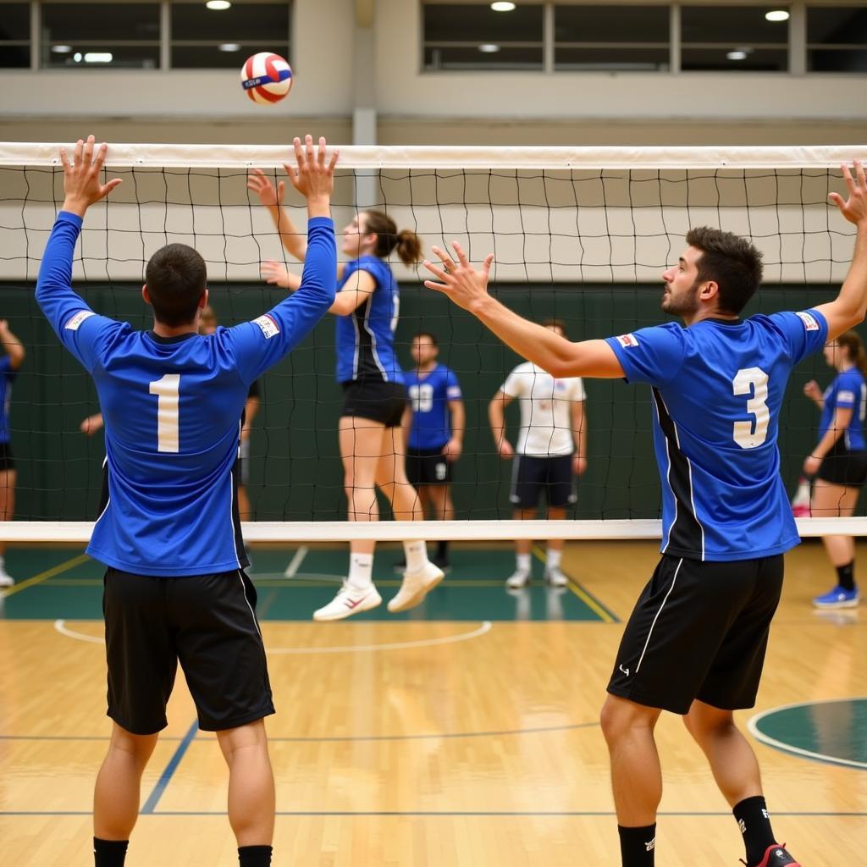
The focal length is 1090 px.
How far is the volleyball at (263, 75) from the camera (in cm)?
494.5
